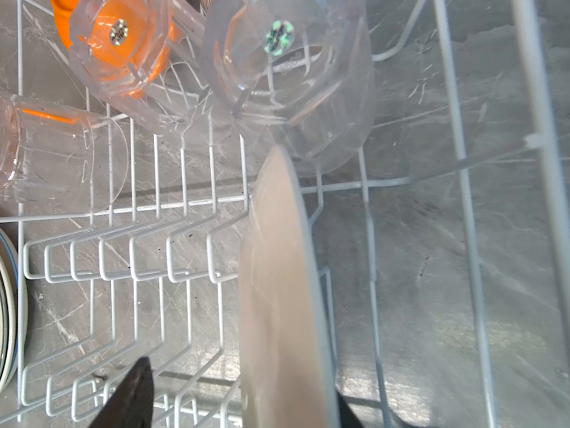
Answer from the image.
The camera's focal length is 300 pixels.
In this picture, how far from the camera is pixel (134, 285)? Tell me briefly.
In this image, the depth of pixel (134, 285) is roughly 0.246 m.
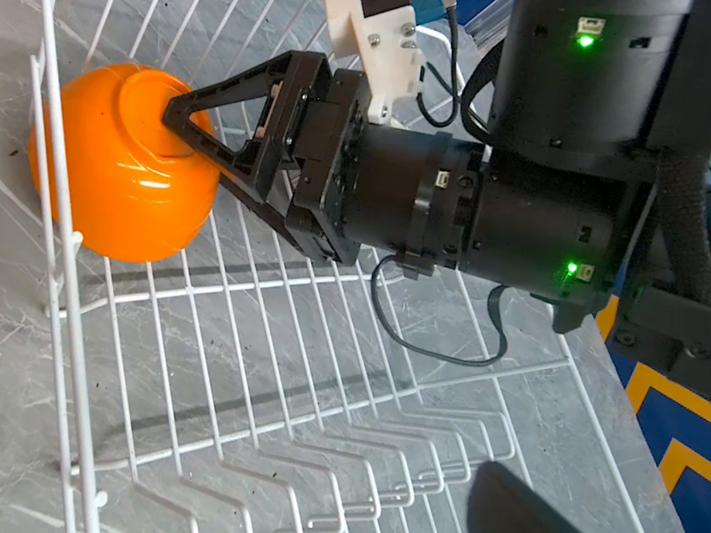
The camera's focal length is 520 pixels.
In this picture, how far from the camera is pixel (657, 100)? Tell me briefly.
In this image, the depth of pixel (657, 100) is roughly 0.199 m.
